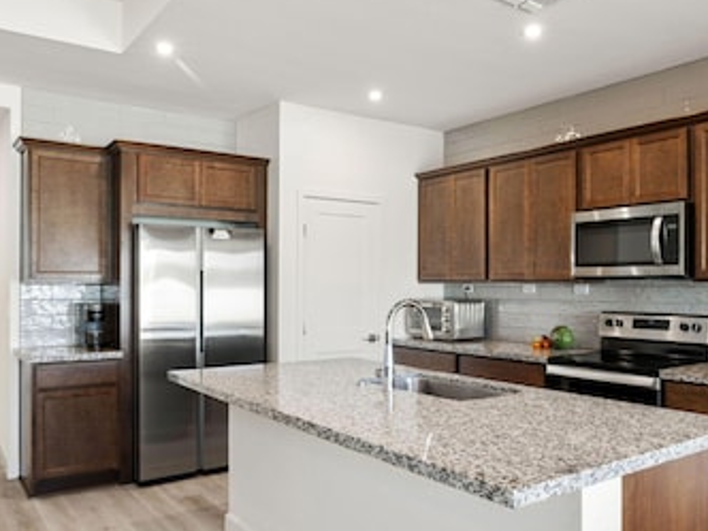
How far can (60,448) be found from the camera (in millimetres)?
4211

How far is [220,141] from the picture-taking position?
215 inches

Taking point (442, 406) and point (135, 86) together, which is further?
point (135, 86)

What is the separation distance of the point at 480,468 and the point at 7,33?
348cm

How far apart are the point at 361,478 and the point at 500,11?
2.33m

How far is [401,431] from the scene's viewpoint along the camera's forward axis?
1839 millimetres

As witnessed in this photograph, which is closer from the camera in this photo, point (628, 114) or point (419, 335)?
point (628, 114)

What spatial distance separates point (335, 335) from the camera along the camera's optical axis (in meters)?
5.10

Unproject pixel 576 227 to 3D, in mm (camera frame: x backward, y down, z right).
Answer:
(-4141, -245, 1449)

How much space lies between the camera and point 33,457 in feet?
13.5

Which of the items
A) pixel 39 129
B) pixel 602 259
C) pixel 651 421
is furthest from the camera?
pixel 39 129

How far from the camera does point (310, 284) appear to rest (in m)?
5.00

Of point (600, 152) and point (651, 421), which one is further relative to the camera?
point (600, 152)

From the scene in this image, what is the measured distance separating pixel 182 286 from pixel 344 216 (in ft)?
4.62

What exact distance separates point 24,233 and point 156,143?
1.12m

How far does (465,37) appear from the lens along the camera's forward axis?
3.59 meters

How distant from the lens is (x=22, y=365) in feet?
14.4

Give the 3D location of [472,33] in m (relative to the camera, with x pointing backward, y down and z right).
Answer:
(-3.52, -1.25, 0.65)

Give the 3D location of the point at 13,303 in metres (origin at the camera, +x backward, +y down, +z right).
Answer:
(-4.64, 0.27, -2.35)

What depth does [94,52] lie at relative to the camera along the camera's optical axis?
390 centimetres

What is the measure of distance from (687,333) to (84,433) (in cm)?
384

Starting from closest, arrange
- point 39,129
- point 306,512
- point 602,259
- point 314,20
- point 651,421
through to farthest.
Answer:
point 651,421, point 306,512, point 314,20, point 602,259, point 39,129

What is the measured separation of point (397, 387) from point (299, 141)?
8.91 ft
